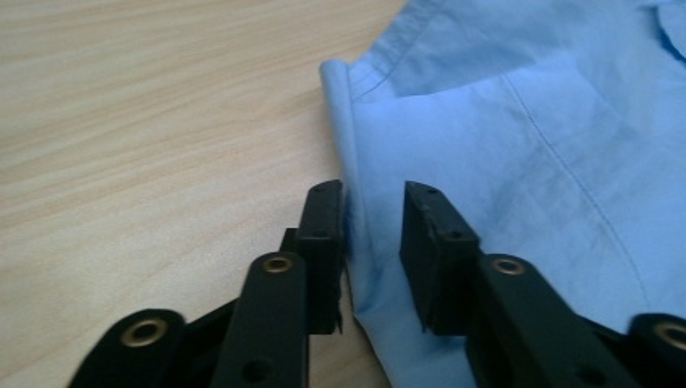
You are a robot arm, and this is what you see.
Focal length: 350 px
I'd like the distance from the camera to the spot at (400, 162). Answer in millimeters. Roughly 117 mm.
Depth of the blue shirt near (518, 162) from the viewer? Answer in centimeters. Depth: 12.1 cm.
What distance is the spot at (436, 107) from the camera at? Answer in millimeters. I'd estimate 135 mm.
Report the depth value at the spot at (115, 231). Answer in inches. Roughly 4.6 in from the viewpoint.
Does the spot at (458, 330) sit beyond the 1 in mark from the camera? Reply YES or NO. YES
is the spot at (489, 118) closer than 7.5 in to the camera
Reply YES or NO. YES
